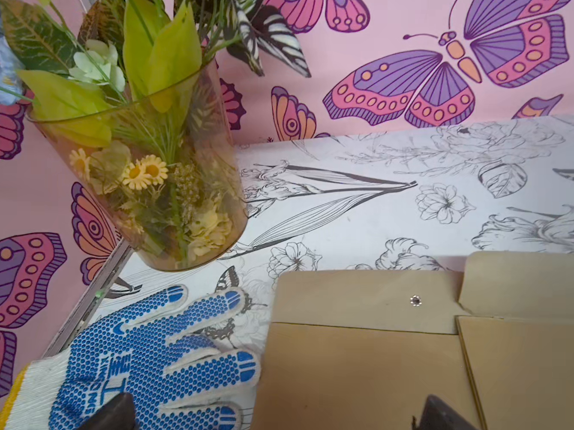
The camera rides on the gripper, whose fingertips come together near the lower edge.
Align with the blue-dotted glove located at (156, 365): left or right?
Left
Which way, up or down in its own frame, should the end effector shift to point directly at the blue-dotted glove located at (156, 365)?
Down
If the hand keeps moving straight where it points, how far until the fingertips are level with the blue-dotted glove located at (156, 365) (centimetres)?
11.0 cm
